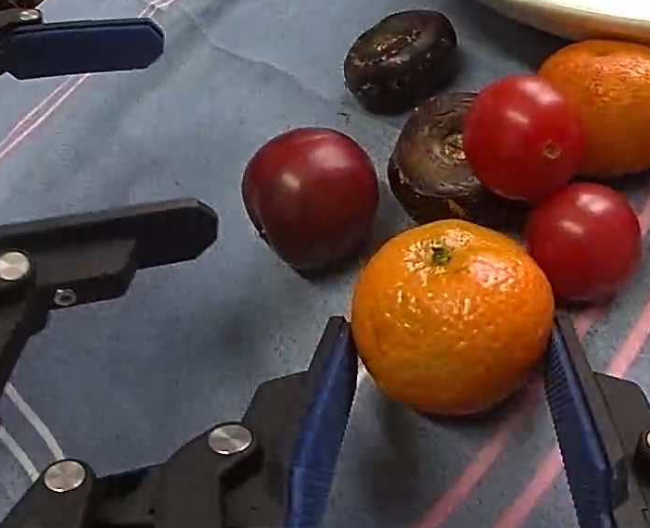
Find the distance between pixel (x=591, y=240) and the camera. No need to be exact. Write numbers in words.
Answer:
Five inches
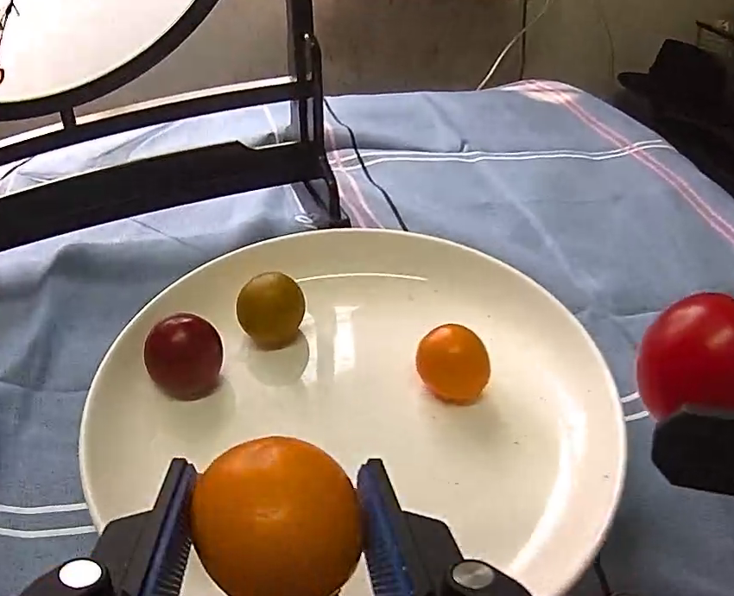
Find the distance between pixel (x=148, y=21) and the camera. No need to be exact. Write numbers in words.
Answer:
Twelve inches
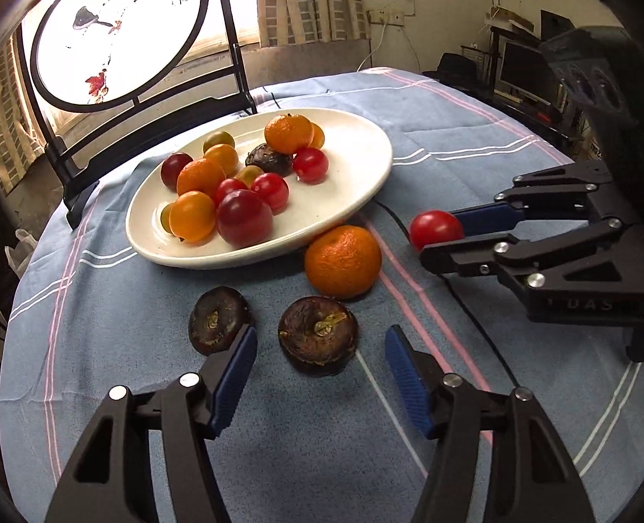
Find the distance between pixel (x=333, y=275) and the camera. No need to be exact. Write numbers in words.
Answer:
Five inches
